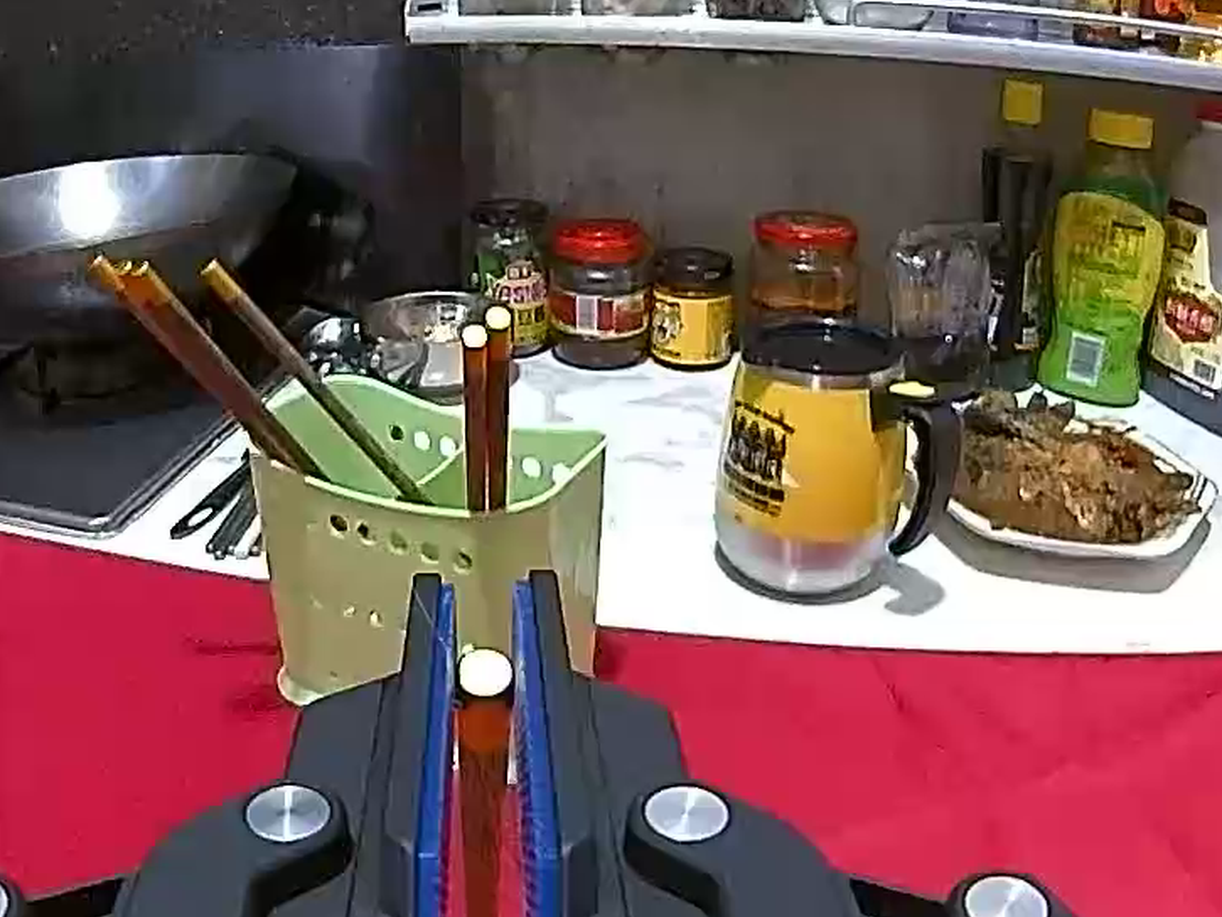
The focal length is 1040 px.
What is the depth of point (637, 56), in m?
0.833
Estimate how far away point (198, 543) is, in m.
0.602
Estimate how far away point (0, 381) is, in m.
0.809
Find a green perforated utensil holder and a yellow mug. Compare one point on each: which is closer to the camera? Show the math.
Green perforated utensil holder: pixel (348, 552), depth ~ 40.6 cm
Yellow mug: pixel (825, 413), depth ~ 49.1 cm
Compare the depths: 40.6 < 49.1
Closer to the camera: green perforated utensil holder
